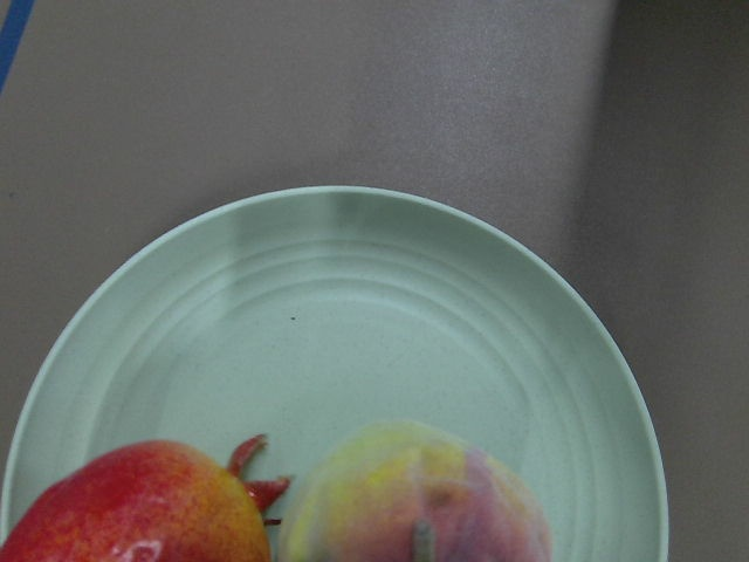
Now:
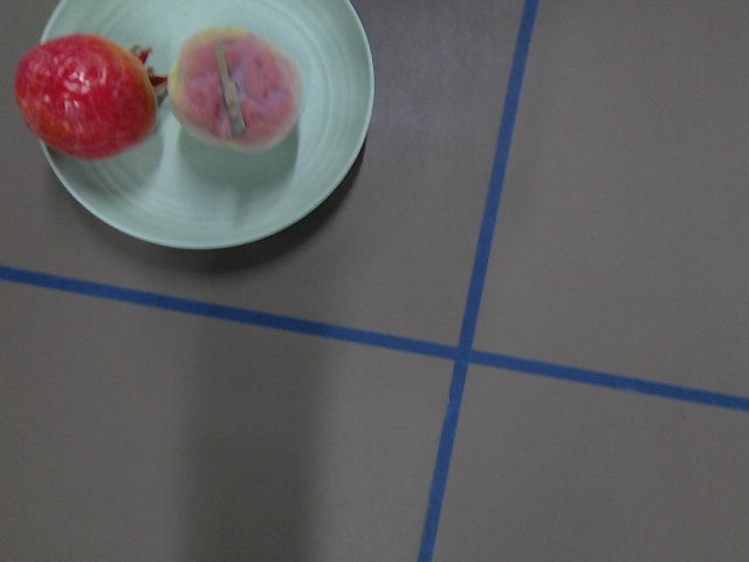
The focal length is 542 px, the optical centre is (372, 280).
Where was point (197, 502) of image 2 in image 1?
out of view
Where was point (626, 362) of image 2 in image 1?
out of view
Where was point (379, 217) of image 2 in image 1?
out of view
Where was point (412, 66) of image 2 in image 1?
[712, 425]
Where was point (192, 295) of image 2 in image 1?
out of view
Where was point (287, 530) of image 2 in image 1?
out of view
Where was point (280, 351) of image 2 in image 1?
out of view
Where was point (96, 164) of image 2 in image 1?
out of view
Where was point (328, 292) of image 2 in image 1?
out of view
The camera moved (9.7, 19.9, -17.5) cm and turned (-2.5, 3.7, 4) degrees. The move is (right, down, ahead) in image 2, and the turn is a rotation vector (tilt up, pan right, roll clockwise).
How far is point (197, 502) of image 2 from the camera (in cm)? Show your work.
Match in image 1: out of view, so can't triangulate
Depth ≈ 37.8 cm
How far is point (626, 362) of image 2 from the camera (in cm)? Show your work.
Match in image 1: out of view, so can't triangulate
Depth ≈ 39.4 cm
